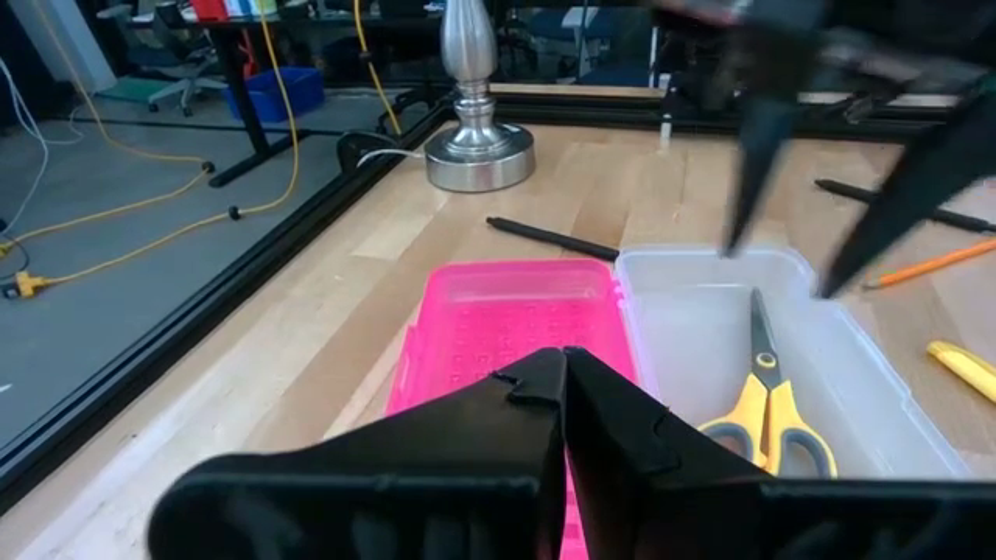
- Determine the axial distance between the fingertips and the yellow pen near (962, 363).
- 177mm
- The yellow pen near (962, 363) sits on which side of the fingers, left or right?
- Right
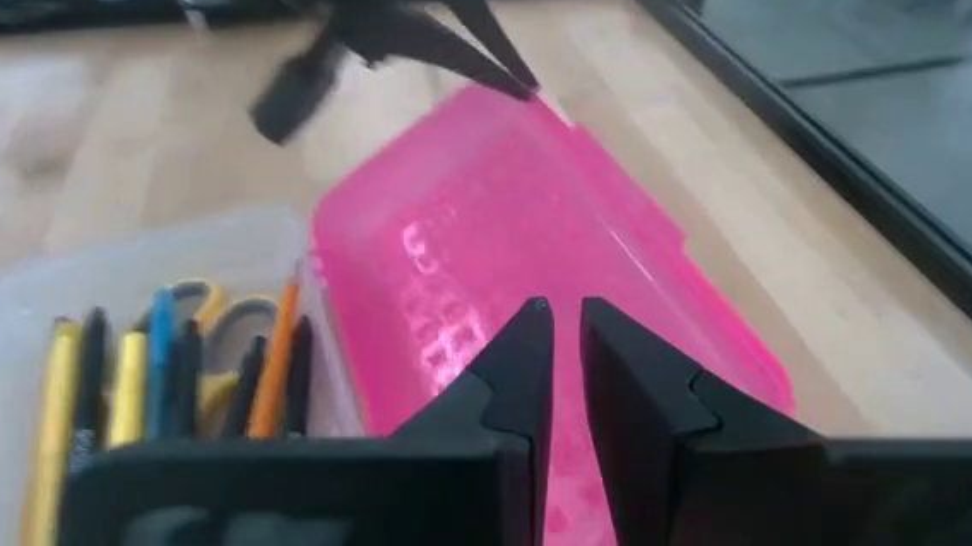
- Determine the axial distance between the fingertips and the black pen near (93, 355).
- 113mm
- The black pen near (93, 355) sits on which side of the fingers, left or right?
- Left
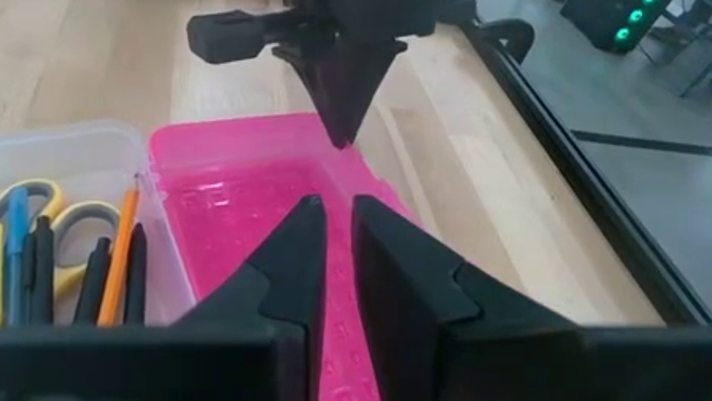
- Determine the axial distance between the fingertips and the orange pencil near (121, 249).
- 131mm
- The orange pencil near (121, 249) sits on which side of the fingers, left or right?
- Left
